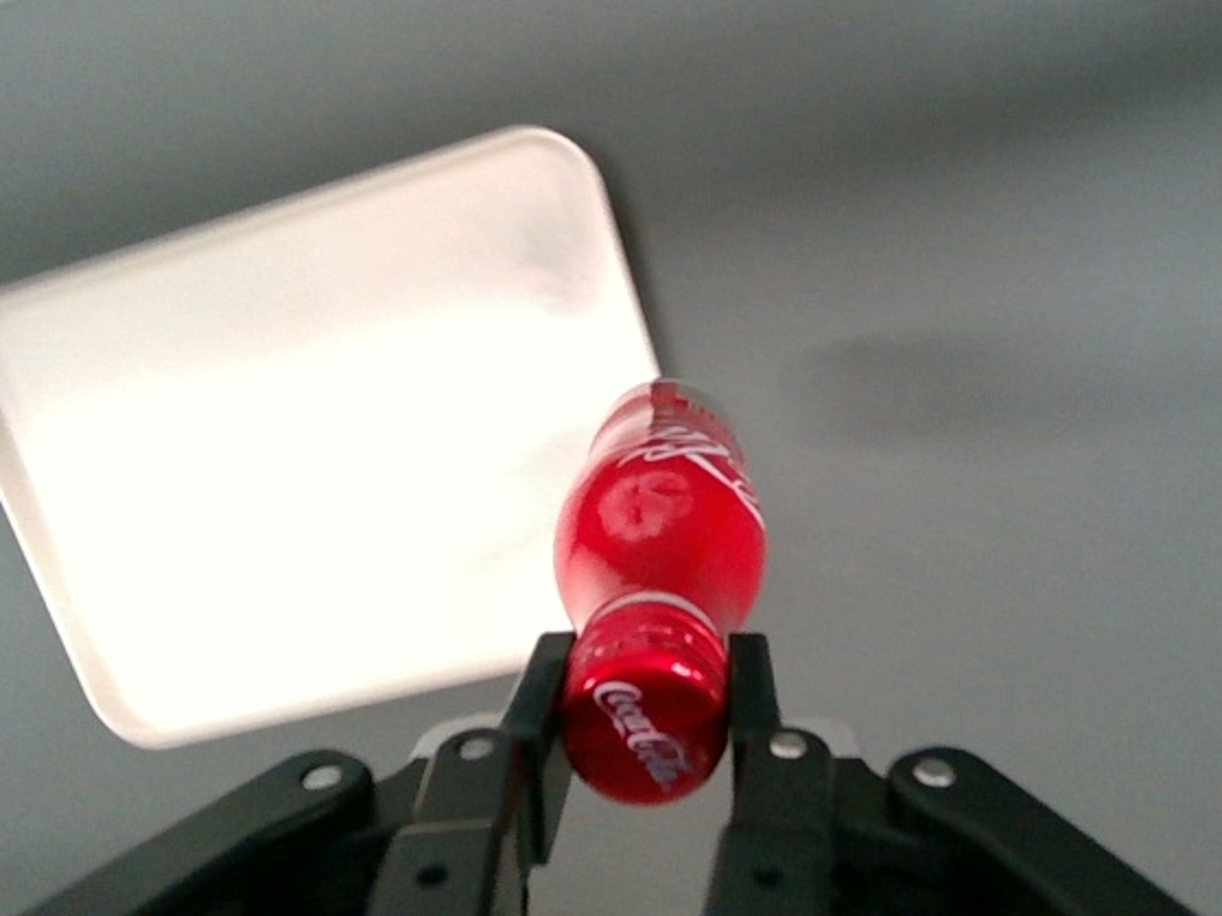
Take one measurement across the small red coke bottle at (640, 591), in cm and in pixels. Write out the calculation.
True size ≈ 4.3 cm
Edge pixels: (560, 591), (757, 591)
Size in the image = 757 − 560 = 197 px
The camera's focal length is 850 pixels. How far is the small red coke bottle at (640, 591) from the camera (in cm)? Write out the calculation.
Depth = focal length × true size / size in the image = 850 × 4.3 / 197 = 18.6 cm
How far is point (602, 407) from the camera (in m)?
0.432
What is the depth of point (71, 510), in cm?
46.8
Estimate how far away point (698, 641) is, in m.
0.132
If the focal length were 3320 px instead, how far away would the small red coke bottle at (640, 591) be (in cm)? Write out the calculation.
Depth = focal length × true size / size in the image = 3320 × 4.3 / 197 = 72.5 cm
